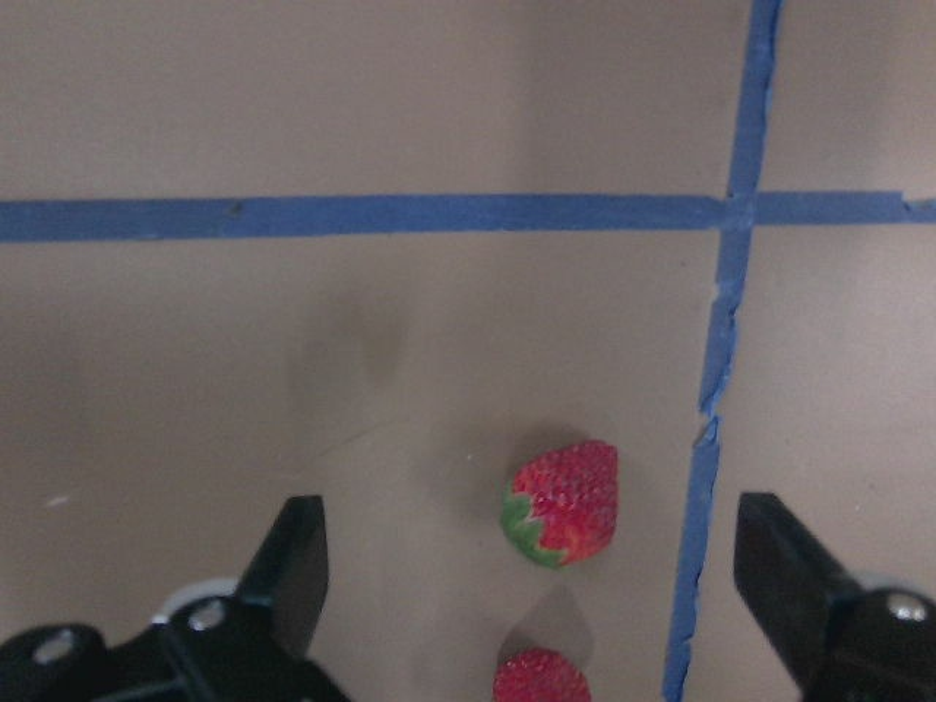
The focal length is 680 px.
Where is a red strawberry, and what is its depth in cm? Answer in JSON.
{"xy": [560, 500], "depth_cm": 18.2}
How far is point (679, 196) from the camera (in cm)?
19.0
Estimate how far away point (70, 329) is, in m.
0.17
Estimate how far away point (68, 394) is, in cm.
17.4
